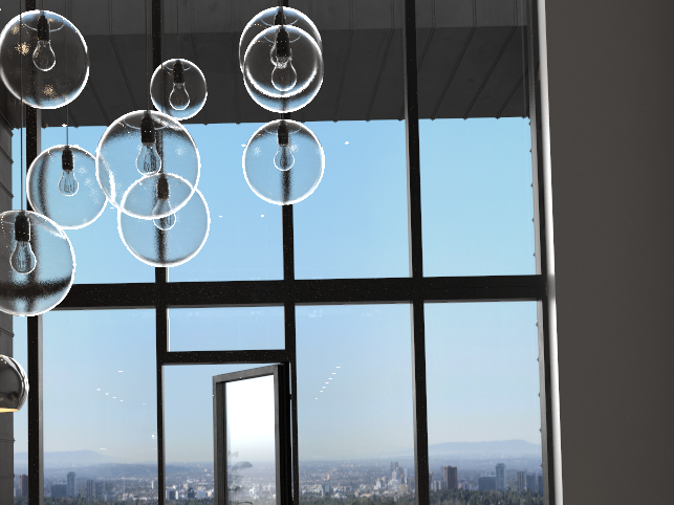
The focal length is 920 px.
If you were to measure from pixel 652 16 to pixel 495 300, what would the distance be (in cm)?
210

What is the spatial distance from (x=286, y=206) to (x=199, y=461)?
58.1ft

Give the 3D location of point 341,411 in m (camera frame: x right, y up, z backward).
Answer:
(0.03, -1.05, -6.10)

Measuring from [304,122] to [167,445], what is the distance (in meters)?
17.9

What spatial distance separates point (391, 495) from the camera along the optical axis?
5997 mm

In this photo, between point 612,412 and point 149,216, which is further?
point 612,412

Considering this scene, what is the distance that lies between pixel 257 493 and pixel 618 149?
3.30 meters

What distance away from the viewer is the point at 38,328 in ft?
19.6

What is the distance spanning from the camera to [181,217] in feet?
7.62

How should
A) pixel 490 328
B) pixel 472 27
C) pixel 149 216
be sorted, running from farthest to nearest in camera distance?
pixel 472 27 > pixel 490 328 > pixel 149 216

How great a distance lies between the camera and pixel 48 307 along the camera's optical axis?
6.74 feet

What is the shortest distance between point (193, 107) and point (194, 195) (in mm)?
471

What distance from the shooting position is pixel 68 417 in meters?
5.95

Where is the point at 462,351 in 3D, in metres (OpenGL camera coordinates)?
(0.85, -0.67, -6.26)

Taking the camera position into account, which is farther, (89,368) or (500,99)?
(500,99)

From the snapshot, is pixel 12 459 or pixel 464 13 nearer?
pixel 12 459

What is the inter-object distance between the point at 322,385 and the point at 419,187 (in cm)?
147

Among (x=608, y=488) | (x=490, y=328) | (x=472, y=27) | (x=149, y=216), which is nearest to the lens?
(x=149, y=216)

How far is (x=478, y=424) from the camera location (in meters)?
6.15

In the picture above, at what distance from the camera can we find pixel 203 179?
21.0 ft

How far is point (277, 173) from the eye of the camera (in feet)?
8.69

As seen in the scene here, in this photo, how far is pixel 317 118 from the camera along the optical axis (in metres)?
6.56

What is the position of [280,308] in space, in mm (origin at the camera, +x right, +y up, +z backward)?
(-381, -375, -6235)
